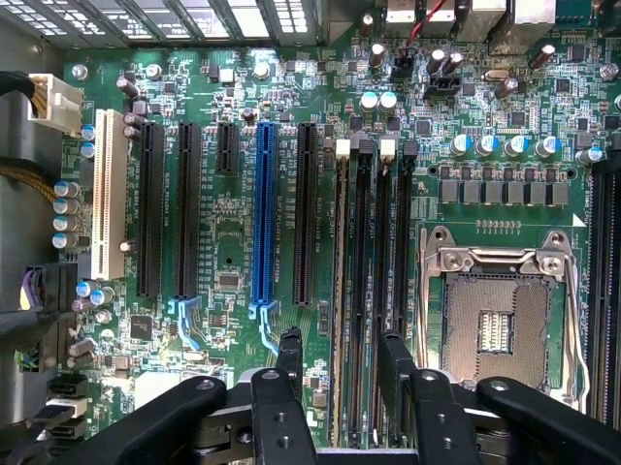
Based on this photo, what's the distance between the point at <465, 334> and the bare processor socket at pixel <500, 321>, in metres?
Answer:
Approximately 0.018m.
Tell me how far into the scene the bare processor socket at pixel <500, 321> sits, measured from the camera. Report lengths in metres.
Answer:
Approximately 0.186m.
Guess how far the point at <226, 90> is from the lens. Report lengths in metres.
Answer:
Approximately 0.199m.
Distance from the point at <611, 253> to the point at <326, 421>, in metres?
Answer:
Approximately 0.163m.
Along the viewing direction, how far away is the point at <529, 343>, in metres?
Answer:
Approximately 0.185m.
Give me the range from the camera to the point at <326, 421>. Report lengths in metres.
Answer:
Approximately 0.195m.
